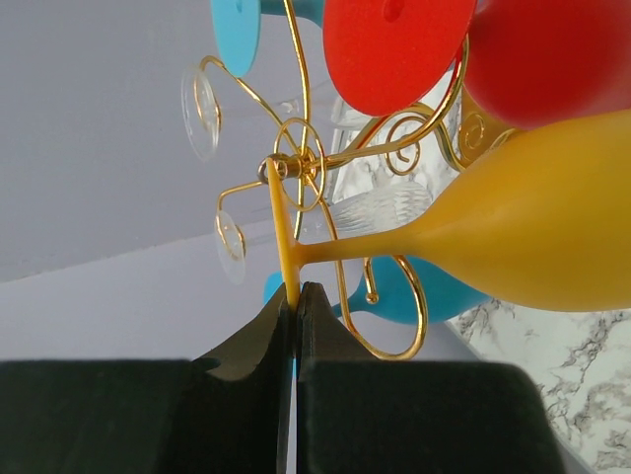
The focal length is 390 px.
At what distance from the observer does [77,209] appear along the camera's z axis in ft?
1.836

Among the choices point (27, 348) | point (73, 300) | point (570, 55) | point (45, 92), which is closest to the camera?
point (570, 55)

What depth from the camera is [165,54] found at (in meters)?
0.503

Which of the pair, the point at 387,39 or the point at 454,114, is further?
the point at 454,114

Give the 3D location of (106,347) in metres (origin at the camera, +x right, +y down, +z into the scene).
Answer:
(-0.282, 0.139, 0.510)

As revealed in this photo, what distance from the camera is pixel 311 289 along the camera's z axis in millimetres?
130

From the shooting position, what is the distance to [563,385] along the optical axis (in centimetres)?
45.8

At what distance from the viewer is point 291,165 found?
0.755 feet

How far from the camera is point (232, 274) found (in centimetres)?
32.7

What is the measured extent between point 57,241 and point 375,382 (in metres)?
0.667

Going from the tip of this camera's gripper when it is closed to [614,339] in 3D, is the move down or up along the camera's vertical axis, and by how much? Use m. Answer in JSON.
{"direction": "down", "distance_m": 0.083}

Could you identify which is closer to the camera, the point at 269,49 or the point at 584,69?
the point at 584,69

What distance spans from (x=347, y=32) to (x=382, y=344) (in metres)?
0.501

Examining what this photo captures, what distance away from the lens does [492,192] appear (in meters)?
0.137

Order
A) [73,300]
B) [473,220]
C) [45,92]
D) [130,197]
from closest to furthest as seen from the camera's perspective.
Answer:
[473,220] < [45,92] < [73,300] < [130,197]

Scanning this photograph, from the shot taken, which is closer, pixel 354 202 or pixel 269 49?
pixel 354 202

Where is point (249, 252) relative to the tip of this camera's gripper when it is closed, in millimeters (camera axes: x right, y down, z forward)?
(-118, 0, 551)

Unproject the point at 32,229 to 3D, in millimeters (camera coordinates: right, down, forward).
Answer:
(-405, -18, 539)

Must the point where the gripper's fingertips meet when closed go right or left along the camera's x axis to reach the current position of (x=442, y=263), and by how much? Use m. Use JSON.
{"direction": "right", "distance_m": 0.056}

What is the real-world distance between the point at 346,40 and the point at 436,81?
0.168ft

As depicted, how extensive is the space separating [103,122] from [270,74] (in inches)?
9.91

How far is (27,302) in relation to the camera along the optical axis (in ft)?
1.777

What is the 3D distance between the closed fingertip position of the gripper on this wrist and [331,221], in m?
0.085

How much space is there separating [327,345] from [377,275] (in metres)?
0.183

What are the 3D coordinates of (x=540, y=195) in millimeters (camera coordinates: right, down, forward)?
(75, -16, 129)

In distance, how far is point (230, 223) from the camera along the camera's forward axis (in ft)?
1.016

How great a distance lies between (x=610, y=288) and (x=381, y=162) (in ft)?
1.729
